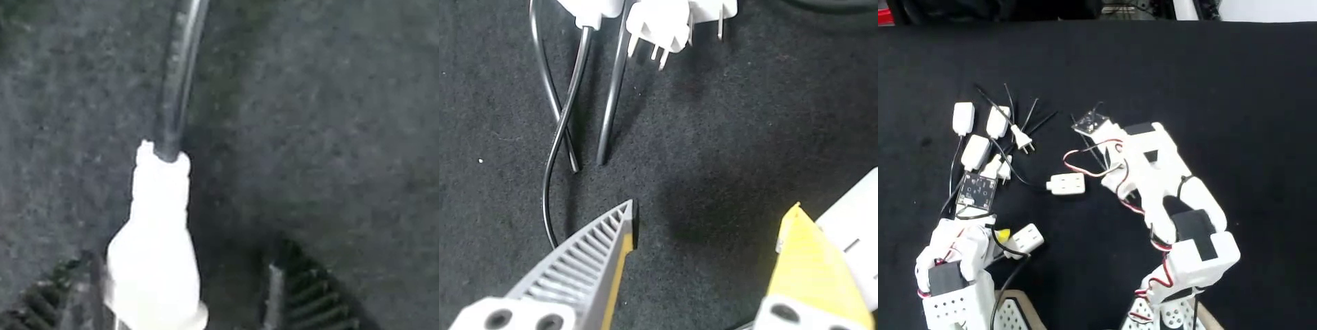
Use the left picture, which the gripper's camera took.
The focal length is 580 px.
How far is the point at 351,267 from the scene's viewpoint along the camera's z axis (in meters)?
0.125

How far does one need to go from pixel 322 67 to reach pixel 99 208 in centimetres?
5.0

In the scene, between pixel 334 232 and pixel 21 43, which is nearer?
pixel 21 43

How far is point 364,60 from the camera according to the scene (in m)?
0.105

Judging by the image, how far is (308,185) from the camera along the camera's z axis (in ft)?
0.379

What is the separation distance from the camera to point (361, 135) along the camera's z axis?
111 mm

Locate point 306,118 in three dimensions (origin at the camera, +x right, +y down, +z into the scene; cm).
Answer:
(1.6, -0.8, 10.9)

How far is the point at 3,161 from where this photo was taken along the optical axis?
11.0cm

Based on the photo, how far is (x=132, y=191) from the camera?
114 mm

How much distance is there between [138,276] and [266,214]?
28 millimetres

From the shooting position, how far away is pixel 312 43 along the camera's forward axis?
103 millimetres

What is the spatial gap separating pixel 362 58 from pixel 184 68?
0.105 feet

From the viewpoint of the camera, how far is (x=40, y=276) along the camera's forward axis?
0.123m

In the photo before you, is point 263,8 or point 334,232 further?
point 334,232

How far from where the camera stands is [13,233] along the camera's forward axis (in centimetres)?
11.8

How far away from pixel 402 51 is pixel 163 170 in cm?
4.5

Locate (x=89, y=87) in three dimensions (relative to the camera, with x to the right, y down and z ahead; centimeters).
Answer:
(-2.3, -1.4, 10.4)

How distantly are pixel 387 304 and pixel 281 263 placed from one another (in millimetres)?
29

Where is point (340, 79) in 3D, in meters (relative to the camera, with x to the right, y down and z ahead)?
(0.021, -0.015, 0.106)

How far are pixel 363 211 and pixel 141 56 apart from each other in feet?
0.174

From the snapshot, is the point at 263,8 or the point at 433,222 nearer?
the point at 263,8
